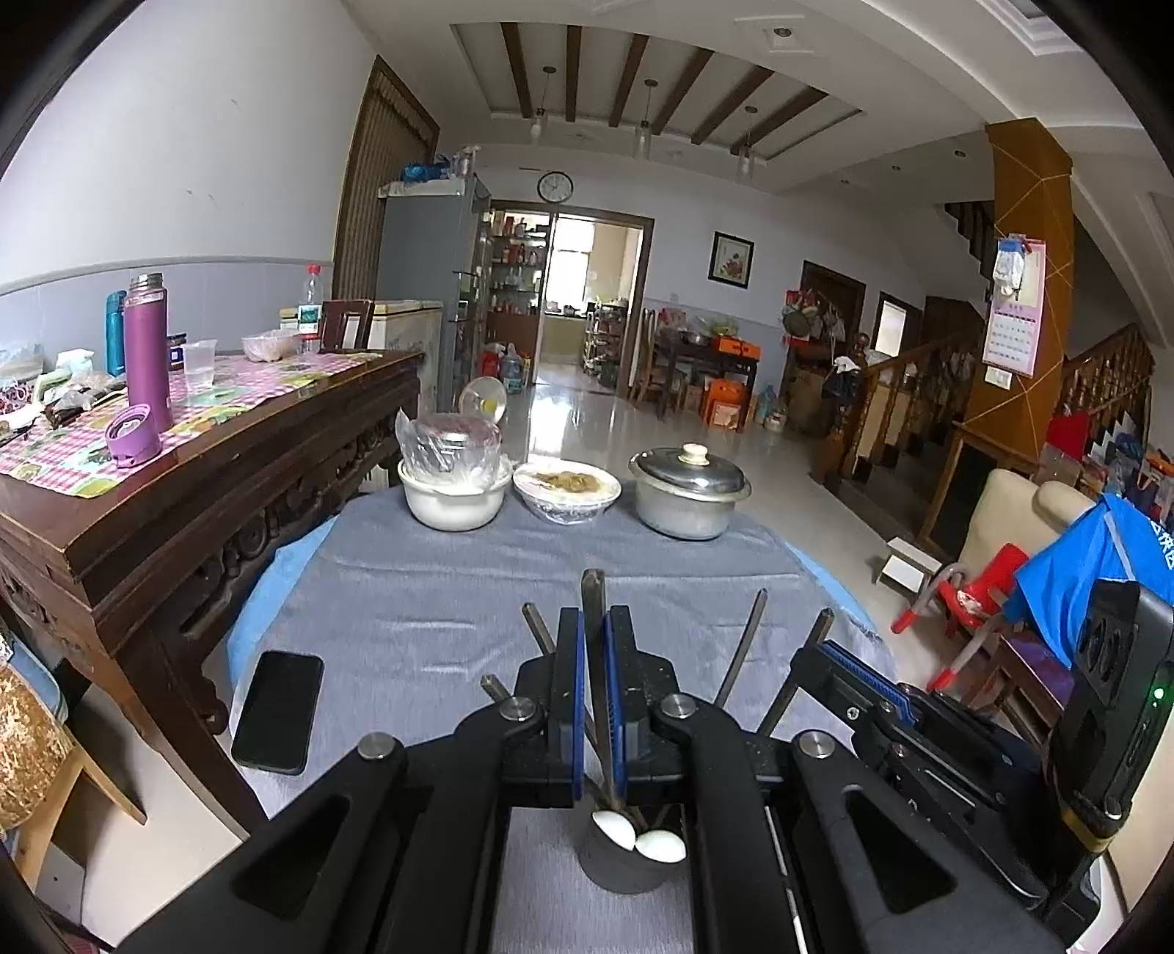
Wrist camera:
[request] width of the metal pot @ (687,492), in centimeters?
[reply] 19.6
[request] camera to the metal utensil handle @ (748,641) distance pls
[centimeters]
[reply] 26.5
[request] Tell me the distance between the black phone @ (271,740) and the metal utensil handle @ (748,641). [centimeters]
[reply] 39.6
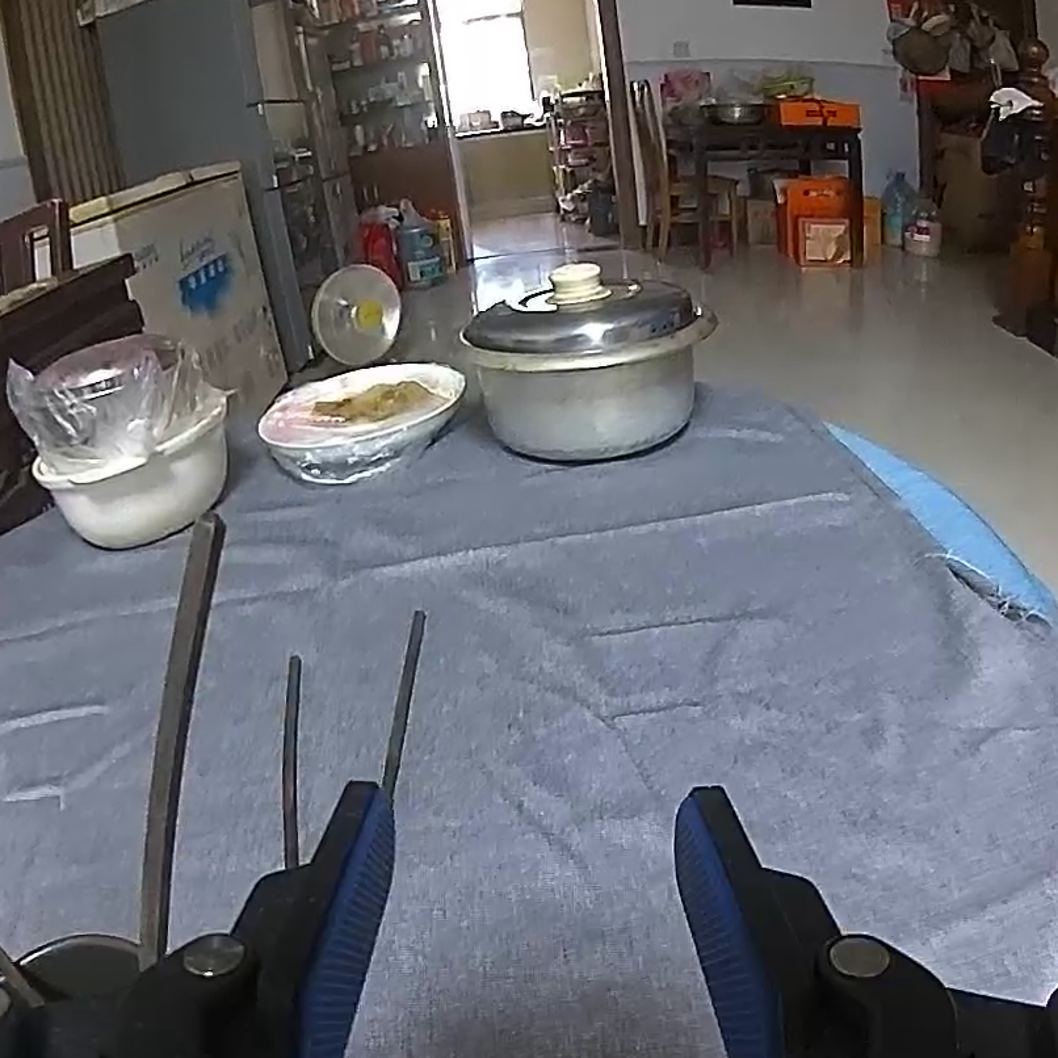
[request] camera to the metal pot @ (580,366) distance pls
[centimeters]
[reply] 56.1
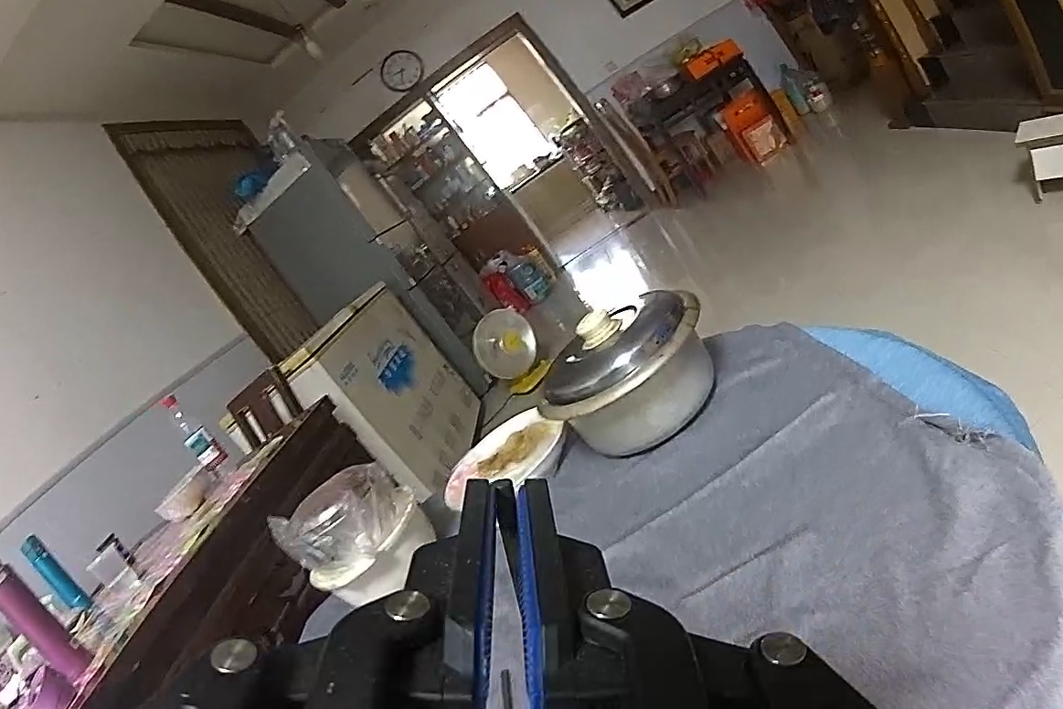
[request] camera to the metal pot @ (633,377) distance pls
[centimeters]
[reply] 55.2
